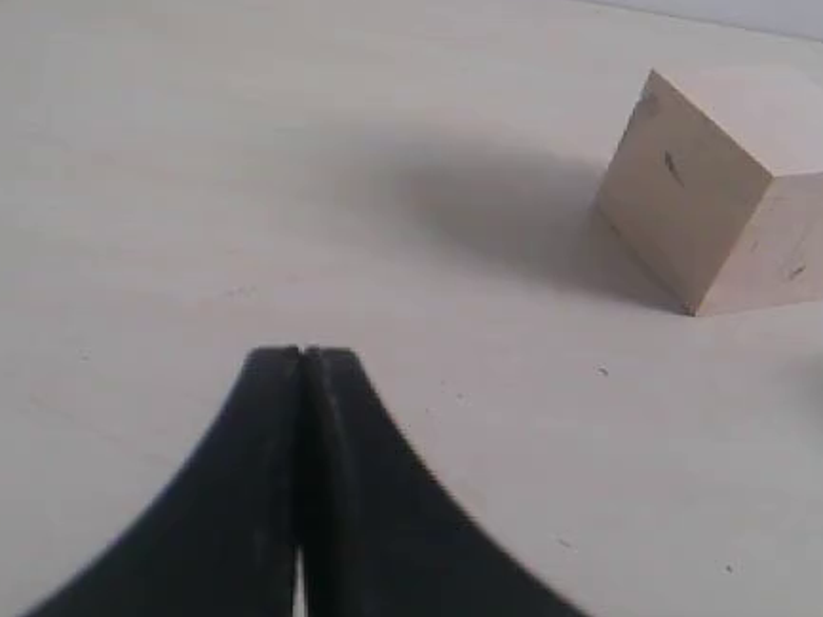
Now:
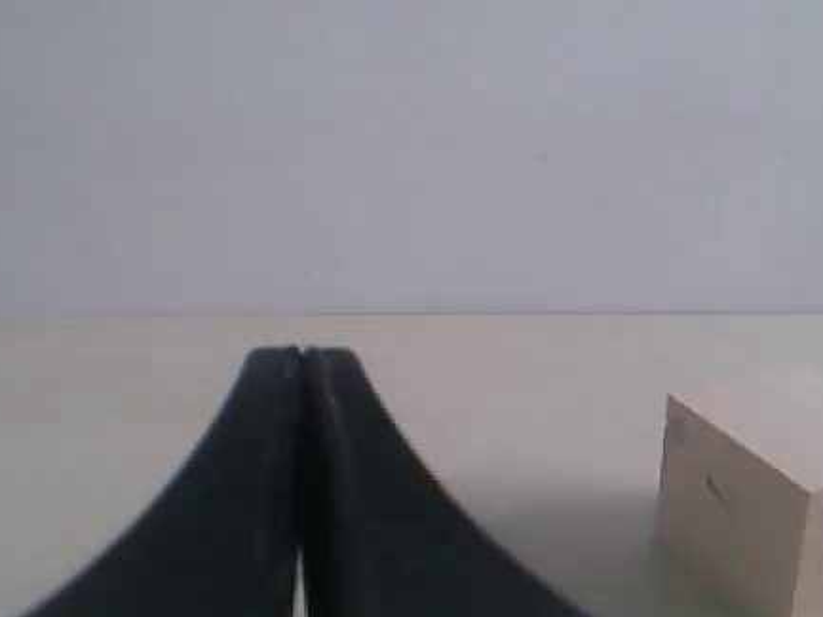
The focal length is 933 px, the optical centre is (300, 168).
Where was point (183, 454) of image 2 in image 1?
[137, 58]
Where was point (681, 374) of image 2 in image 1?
[649, 68]
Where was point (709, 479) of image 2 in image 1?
[669, 155]
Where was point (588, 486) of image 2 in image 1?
[538, 152]
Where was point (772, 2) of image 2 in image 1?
out of view
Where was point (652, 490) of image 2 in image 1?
[603, 161]
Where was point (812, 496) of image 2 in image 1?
[774, 181]
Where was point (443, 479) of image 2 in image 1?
[398, 123]
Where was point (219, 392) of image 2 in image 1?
[180, 6]
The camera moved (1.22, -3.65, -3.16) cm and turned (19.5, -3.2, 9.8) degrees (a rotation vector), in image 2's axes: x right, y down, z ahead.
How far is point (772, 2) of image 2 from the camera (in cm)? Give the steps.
Same point in image 1: out of view, so can't triangulate
Depth by eye ~ 62.8 cm
